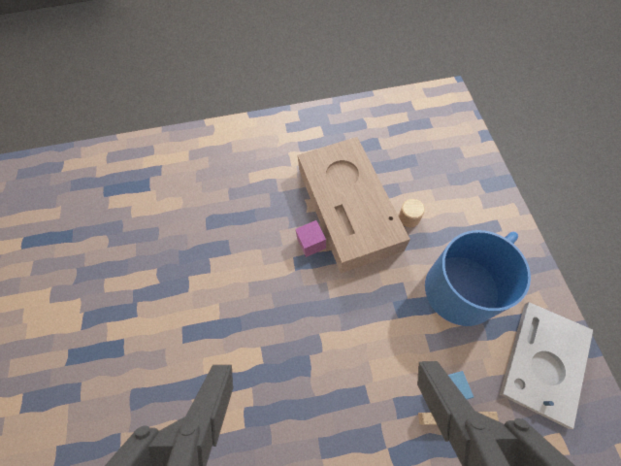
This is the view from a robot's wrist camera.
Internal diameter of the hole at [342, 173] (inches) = 1.6
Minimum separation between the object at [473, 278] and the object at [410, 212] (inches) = 2.0
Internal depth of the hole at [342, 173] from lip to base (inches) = 0.2
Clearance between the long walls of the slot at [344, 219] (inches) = 0.4
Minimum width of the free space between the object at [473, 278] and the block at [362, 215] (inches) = 1.4
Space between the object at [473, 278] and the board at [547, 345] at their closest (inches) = 1.0
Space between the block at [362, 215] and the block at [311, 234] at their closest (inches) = 0.2
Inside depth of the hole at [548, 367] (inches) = 0.3
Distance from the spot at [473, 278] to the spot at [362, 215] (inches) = 5.9
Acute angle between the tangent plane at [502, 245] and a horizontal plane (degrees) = 89
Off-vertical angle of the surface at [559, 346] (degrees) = 90
